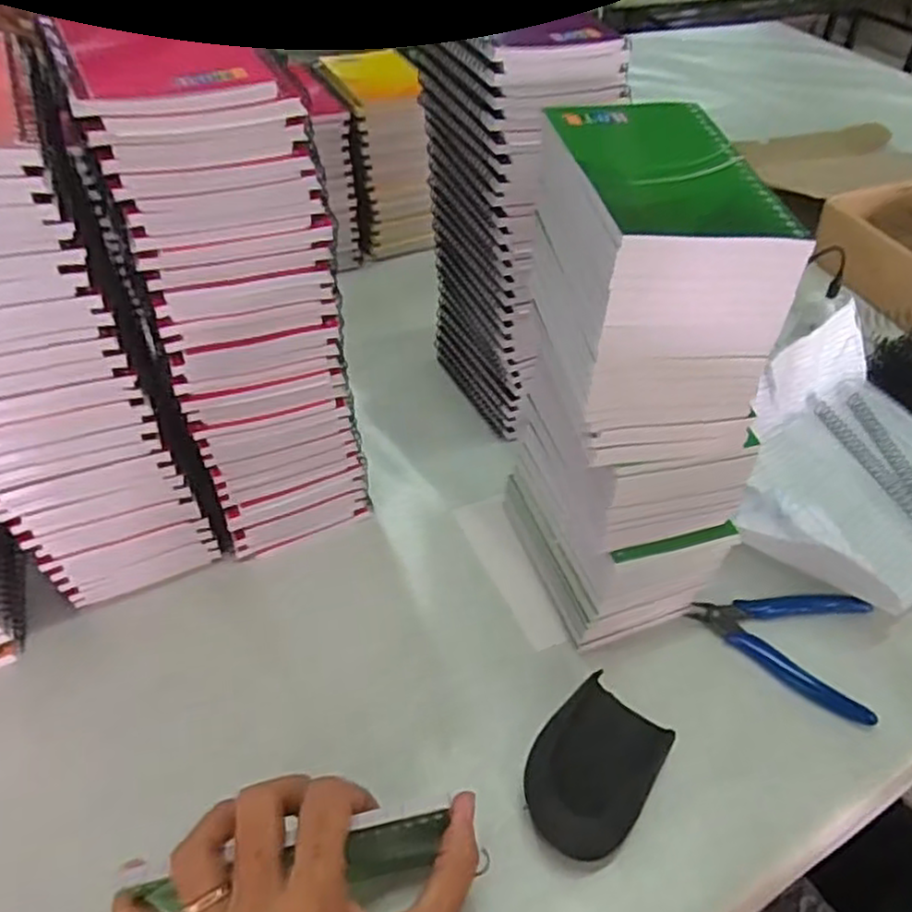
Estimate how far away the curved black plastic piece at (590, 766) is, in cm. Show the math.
Endpoints: (642, 715), (540, 837)
Real size ≈ 8.8 cm
Apparent size = √((642 - 540)² + (837 - 715)²) = 159 px
Focal length ≈ 720 px
Distance from the camera = focal length × real size / apparent size = 720 × 8.8 / 159 = 39.8 cm
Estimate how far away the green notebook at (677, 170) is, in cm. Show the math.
Endpoints: (546, 111), (809, 235)
Real size ≈ 12.5 cm
Apparent size = √((809 - 546)² + (235 - 111)²) = 291 px
Distance from the camera = focal length × real size / apparent size = 720 × 12.5 / 291 = 30.9 cm
